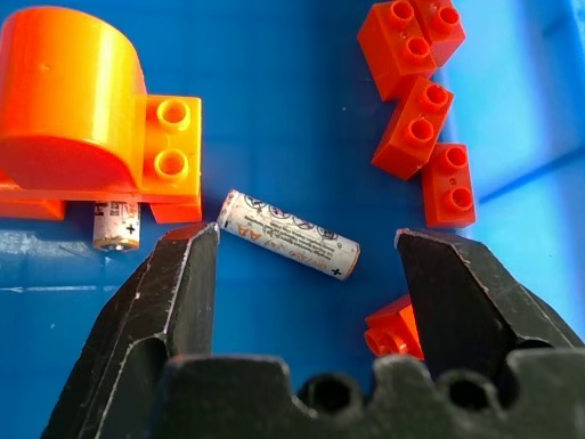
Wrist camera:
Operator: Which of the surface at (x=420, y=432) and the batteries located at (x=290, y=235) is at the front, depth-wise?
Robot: The surface at (x=420, y=432).
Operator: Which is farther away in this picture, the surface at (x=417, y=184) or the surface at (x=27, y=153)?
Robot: The surface at (x=417, y=184).
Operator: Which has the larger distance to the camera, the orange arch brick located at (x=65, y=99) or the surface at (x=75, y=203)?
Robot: The surface at (x=75, y=203).
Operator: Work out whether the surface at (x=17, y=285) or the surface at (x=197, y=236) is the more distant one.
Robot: The surface at (x=17, y=285).
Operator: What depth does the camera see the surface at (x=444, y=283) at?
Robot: 3.6 in.
